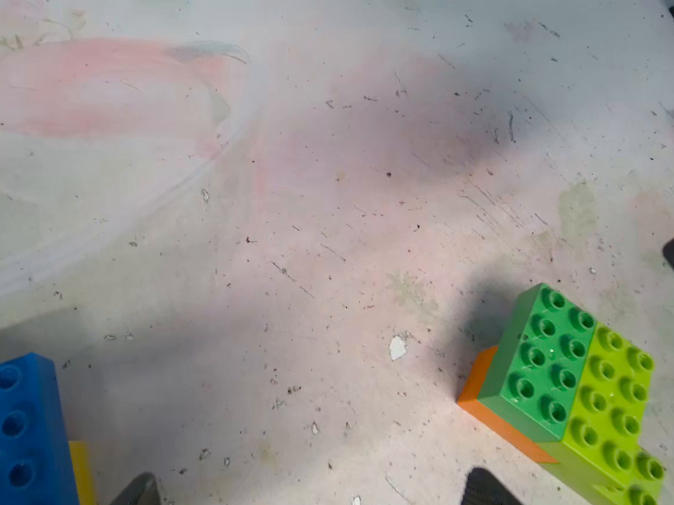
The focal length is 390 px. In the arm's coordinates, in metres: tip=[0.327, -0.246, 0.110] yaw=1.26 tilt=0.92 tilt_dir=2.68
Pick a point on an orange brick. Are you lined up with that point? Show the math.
Orange brick: at (508, 430)
Going straight down, the gripper lands at: (273, 462)
Offset right in the picture ≈ 0.114 m
Offset up in the picture ≈ 0.011 m
Picture right, in the arm's axes = (cos(yaw), sin(yaw)) = (cos(1.26), sin(1.26)) = (0.306, 0.952)
Picture up, in the arm's axes = (-sin(yaw), cos(yaw)) = (-0.952, 0.306)
Move = offset right × picture right + offset up × picture up = 0.114 × (0.306, 0.952) + 0.011 × (-0.952, 0.306) = (0.024, 0.112) m
New position = tip + move = (0.327, -0.246) + (0.024, 0.112) = (0.351, -0.134) m
Length of the move = √(0.024² + 0.112²) = 0.115 m
Lined up (within 0.02 m)? 0.115 ≥ 0.02, so no
